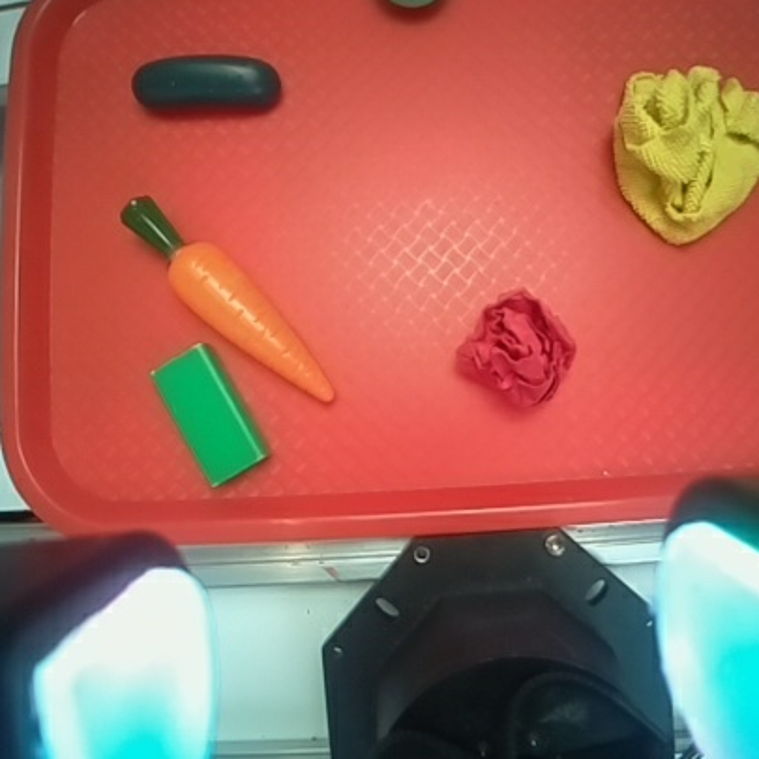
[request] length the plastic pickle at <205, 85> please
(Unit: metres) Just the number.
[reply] 0.071
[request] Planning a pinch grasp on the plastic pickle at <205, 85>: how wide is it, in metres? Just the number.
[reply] 0.024
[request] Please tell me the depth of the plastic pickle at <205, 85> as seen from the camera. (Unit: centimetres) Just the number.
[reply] 28.5
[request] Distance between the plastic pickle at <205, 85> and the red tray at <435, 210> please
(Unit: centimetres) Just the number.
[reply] 12.3
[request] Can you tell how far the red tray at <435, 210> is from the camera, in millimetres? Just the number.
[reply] 296
